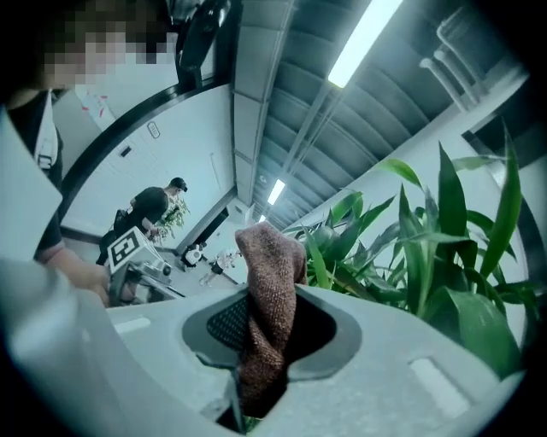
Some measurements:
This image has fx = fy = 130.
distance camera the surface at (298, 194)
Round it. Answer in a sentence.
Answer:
That's 10 ft.
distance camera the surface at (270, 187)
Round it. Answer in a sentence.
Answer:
That's 12 ft.
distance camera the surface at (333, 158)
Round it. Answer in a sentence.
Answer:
That's 6 ft.
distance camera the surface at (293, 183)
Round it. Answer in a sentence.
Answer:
That's 9 ft.
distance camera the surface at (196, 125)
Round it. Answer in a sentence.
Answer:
That's 5 ft.
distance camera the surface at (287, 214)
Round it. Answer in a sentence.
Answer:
That's 14 ft.
